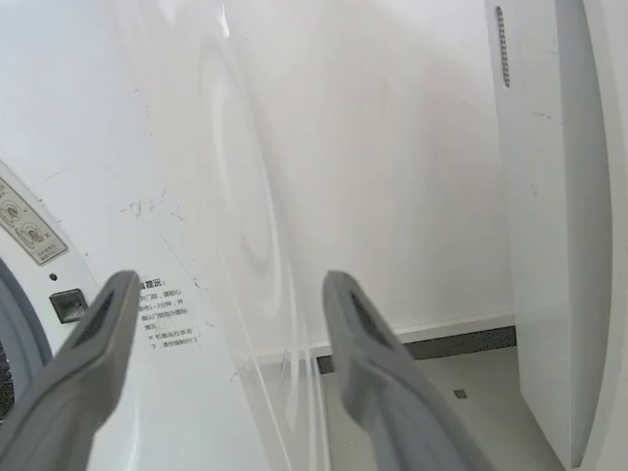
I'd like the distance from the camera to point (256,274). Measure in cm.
43.5 cm
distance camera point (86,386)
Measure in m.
0.073 m
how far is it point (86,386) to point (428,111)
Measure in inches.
28.5 in
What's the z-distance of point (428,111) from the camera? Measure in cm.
73.7 cm
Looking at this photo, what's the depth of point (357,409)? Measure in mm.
90 mm
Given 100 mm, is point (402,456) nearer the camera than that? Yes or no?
yes
